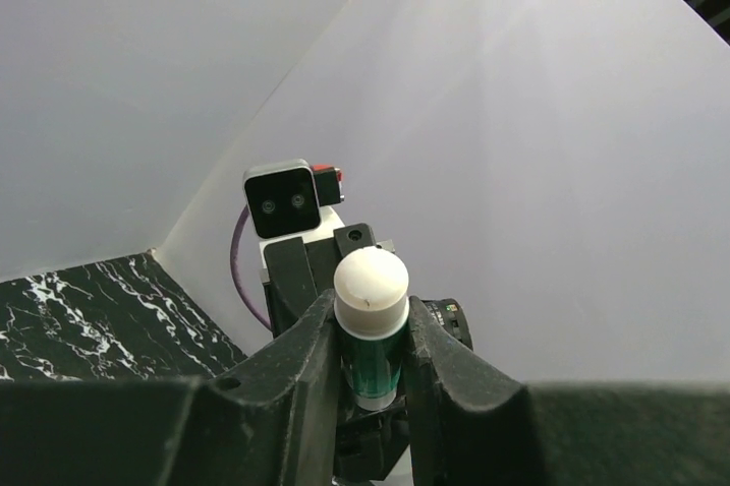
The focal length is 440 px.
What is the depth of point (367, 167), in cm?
81.2
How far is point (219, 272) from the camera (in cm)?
91.7
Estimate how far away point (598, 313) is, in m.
0.768
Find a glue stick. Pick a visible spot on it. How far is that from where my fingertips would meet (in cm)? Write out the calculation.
Where the fingertips would meet: at (371, 300), depth ~ 14.9 cm
Glue stick: at (370, 279), depth ~ 10.1 cm
Ahead = object depth - fingertip depth = 10.1 - 14.9 = -4.8 cm
Right of the fingertips ~ 0.0 cm
Down from the fingertips ~ -1.1 cm
Total distance = sqrt(ahead**2 + right**2 + down**2) = sqrt((-4.8)**2 + 0.0**2 + (-1.1)**2) = 4.9 cm
